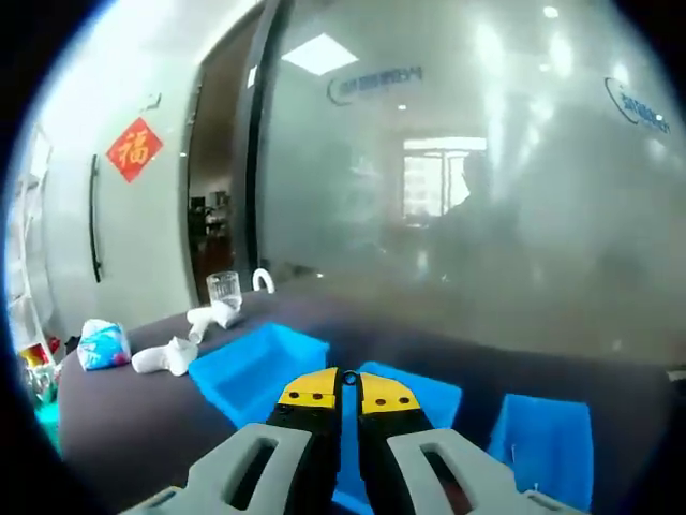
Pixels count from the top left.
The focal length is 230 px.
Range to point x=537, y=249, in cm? It's about 29.3 centimetres away.
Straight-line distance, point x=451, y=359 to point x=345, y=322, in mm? Around 226 millimetres, point to point.
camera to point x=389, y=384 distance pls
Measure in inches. I'd say 3.5 inches.
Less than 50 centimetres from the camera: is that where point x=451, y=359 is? Yes.
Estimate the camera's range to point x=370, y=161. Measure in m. Somewhere near 0.429 metres.
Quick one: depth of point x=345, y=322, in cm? That's 46.2 centimetres.
